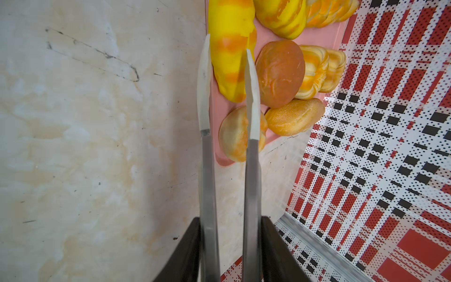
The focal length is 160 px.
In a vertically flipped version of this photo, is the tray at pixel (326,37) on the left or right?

Right

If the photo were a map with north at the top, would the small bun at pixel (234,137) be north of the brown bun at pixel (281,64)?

No

